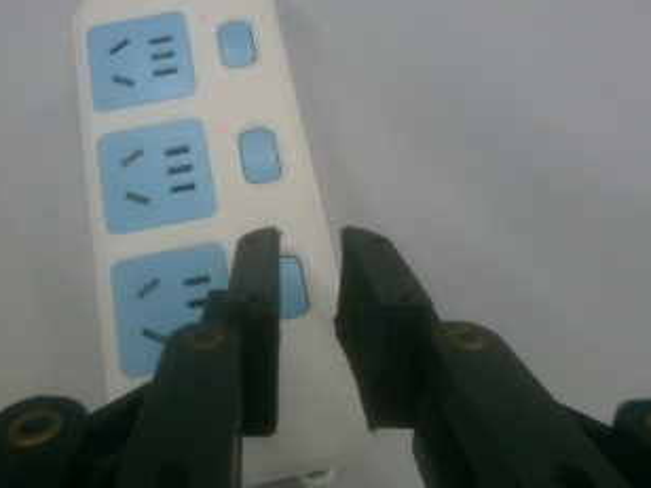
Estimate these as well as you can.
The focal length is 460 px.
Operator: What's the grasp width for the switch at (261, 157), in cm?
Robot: 1.2 cm
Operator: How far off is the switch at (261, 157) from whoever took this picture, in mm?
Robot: 144 mm
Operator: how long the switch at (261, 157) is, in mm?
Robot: 18 mm
